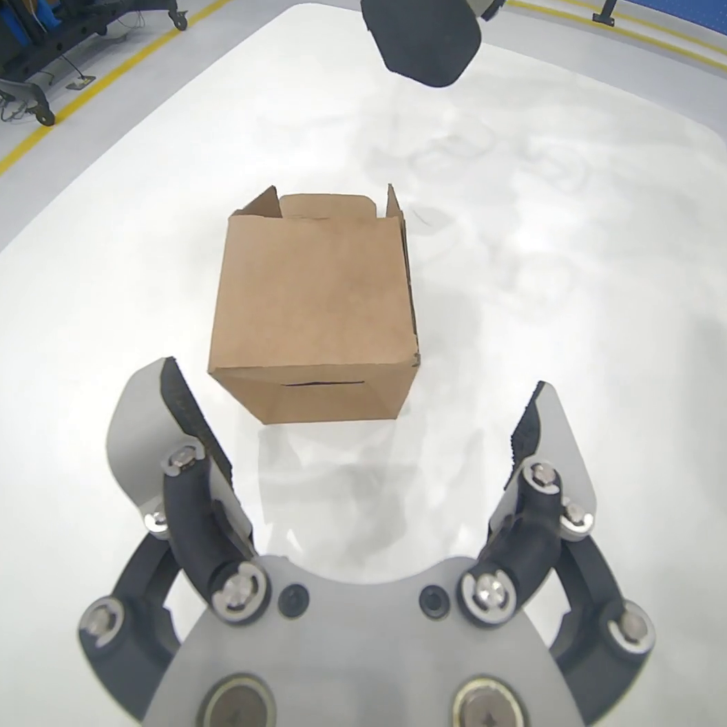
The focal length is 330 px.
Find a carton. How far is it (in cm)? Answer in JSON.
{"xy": [314, 303], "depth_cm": 13.1}
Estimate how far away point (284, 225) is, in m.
0.148
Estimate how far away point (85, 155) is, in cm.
121.0
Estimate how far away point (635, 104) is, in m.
0.376
